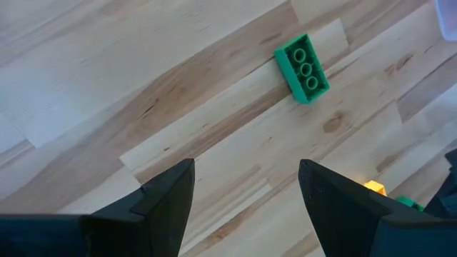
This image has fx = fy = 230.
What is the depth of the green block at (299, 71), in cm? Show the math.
Physical size ≈ 3.7 cm
Endpoints: (286, 78), (319, 62)
Apparent size = √((319 - 286)² + (78 - 62)²) = 37 px
Depth = focal length · physical size / apparent size = 230 · 3.7 / 37 = 23.0 cm
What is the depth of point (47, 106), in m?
0.192
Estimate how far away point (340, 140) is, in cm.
29.5
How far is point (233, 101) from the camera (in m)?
0.241
